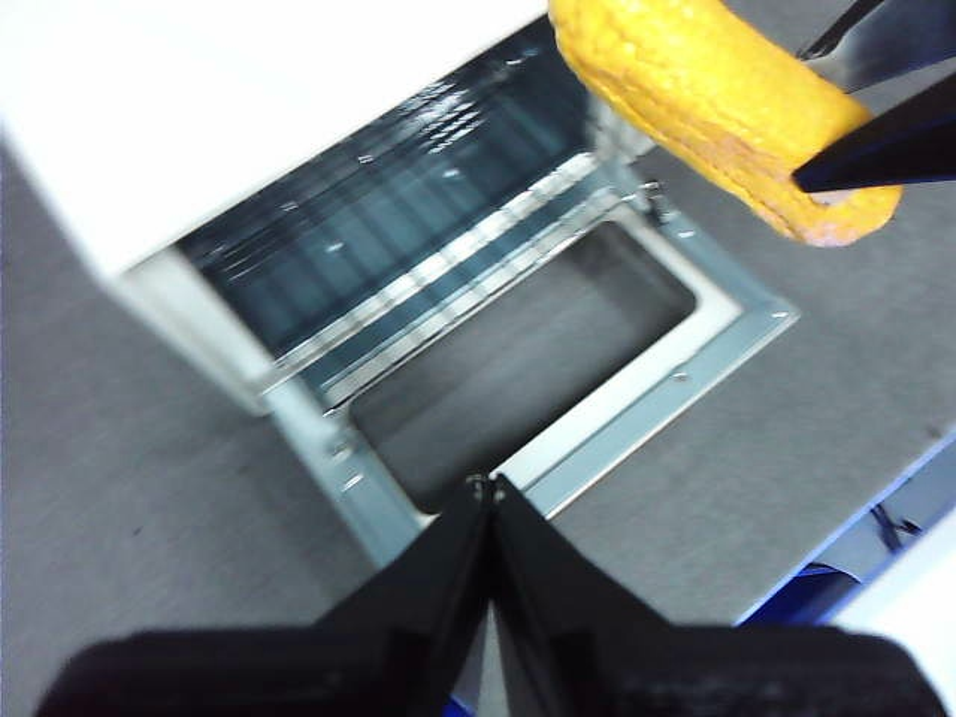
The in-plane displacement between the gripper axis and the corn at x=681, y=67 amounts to 4.2 cm to the right and 7.9 cm up.
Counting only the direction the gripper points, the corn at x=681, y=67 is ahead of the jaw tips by 6.0 cm.
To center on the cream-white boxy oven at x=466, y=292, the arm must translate left.
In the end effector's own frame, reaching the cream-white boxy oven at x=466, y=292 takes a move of 1.6 cm to the left, 4.6 cm down and 33.7 cm forward.
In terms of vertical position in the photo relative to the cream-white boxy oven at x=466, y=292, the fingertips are further down.
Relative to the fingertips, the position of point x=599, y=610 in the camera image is lower.
